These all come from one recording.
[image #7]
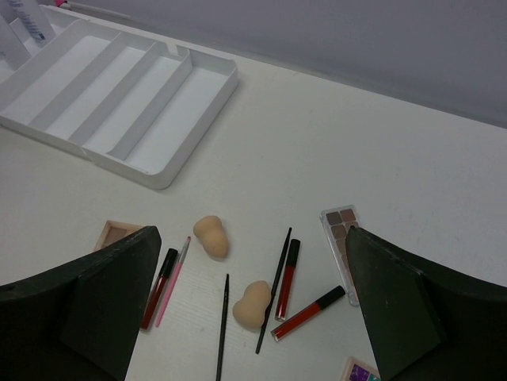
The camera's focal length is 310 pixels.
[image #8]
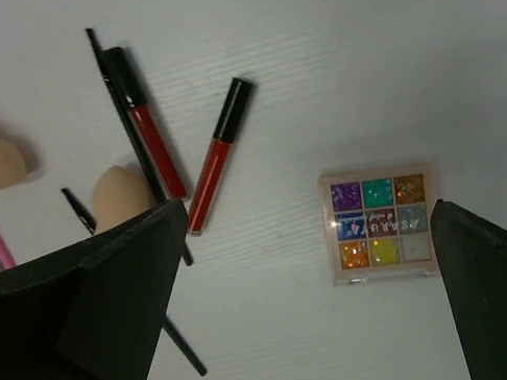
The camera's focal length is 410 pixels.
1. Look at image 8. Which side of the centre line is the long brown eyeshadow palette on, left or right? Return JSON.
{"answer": "right"}
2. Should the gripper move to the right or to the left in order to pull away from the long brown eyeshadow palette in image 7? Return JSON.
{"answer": "left"}
